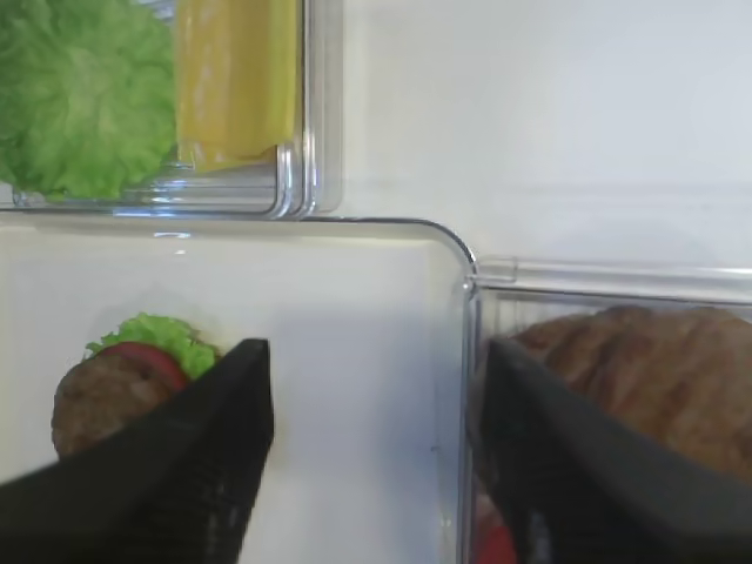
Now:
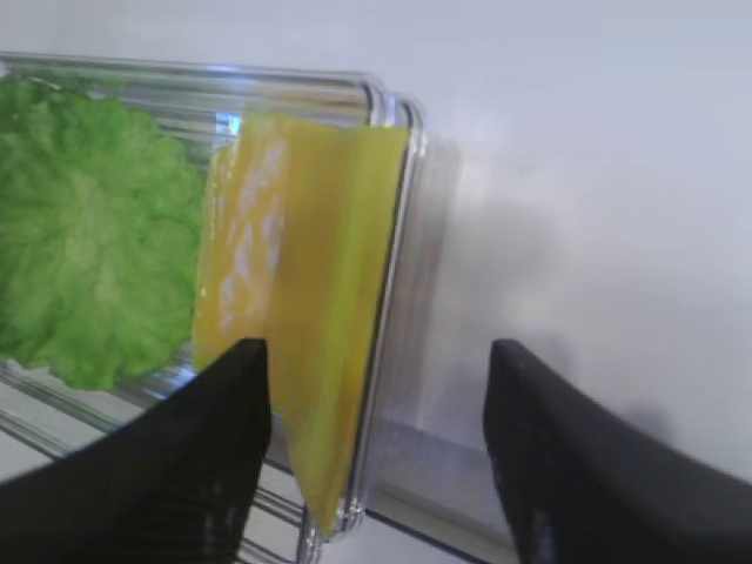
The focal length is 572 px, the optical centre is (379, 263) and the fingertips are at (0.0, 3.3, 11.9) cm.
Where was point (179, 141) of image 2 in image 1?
[148, 5]
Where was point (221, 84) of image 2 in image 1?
out of view
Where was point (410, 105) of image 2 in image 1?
out of view
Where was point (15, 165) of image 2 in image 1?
[25, 42]
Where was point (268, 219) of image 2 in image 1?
[220, 37]
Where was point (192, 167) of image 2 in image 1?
[159, 23]
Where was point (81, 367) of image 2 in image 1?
[94, 185]
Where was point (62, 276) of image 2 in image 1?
[69, 124]
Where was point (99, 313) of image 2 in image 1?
[102, 144]
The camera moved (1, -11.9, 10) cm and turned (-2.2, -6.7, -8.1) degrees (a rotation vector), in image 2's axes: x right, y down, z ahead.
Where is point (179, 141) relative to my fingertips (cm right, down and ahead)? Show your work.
Same point in image 1: (148, 5)
Lens distortion: small
Without the rotation = (148, 5) rotated by (2.2, 6.7, 8.1) degrees = (258, -37)
Parallax in y = -37 - 141 = -178 px
Pixels from centre = -37 - 263 = -300 px
Depth = (focal length * move down - pixels from centre * move ahead) / parallax = (572 * (-11.9) - (-300) * 10) / (-178) = (-6806.8 - (-3000)) / (-178) = -3806.8 / (-178) = 21.4 cm
Right of the camera = (x - centre x) * depth / focal length = (179 - 379) * 21.4 / 572 = -7.5 cm
Down from the camera = (y - centre y) * depth / focal length = (141 - 263) * 21.4 / 572 = -4.6 cm
Offset = (right, down, depth) - fingertips = (-7.5, -4.6, 21.4) - (0.0, 3.3, 11.9) = (-7.5, -7.9, 9.5) cm
Between the fingers? no
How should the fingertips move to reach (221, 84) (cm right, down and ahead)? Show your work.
Same point in image 1: out of view, so can't triangulate
Depth ≈ 24.1 cm
Right of the camera = (x - centre x) * depth / focal length = (221 - 379) * 24.1 / 572 = -6.7 cm
Down from the camera = (y - centre y) * depth / focal length = (84 - 263) * 24.1 / 572 = -7.5 cm
Offset = (right, down, depth) - fingertips = (-6.7, -7.5, 24.1) - (0.0, 3.3, 11.9) = (-6.7, -10.8, 12.2) cm
Between the fingers? no
